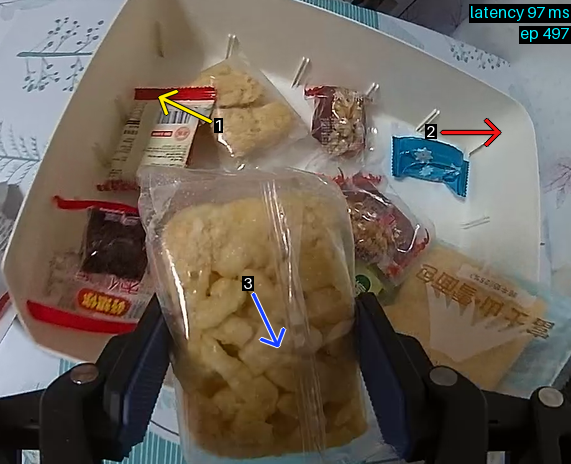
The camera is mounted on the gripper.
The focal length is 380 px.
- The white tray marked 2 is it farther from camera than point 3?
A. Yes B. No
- A
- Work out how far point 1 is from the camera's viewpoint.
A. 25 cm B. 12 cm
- A
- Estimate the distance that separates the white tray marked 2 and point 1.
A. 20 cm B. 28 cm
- B
